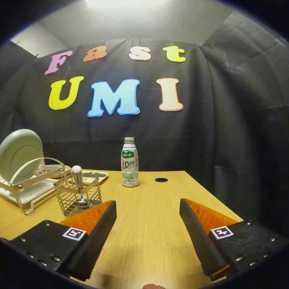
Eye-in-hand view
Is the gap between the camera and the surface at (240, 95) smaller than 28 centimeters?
no
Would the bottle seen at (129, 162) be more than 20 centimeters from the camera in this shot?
yes
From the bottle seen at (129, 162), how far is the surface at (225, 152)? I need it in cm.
approx. 56.4 centimeters
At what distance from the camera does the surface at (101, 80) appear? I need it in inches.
approx. 31.4 inches
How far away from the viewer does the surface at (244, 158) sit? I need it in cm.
approx. 54.2 centimeters
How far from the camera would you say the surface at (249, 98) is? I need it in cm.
approx. 49.8 centimeters
